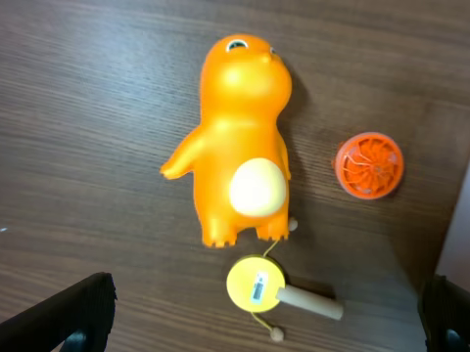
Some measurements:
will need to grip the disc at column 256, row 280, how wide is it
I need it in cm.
4.4
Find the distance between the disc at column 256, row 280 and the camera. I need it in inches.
10.7
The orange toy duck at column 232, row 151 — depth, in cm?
20.2
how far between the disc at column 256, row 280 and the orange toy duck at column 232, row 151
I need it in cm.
12.6
